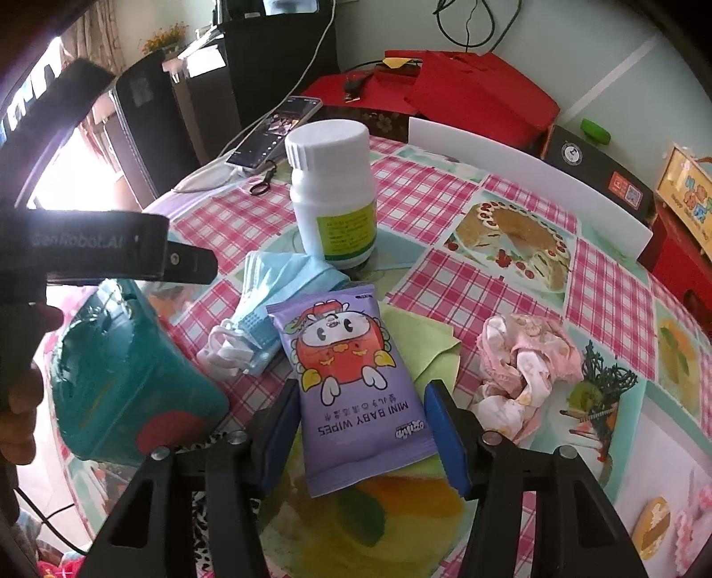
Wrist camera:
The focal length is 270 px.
**Is the pink patterned cloth at <525, 356> set back farther from the camera than the white board at <525, 178>? (yes/no)**
No

**From this vantage point, how far off is the white bottle at <334, 191>?**
Around 6.0 in

**Identify whichever of the blue face mask at <276, 285> and pixel <367, 151> lies farther from the camera.**
The blue face mask at <276, 285>

**Depth estimate for the light green cloth at <423, 343>, please.**
Around 5.6 in

**how far away is the white board at <525, 178> from the white bottle at <334, 191>**
Around 12.0 in

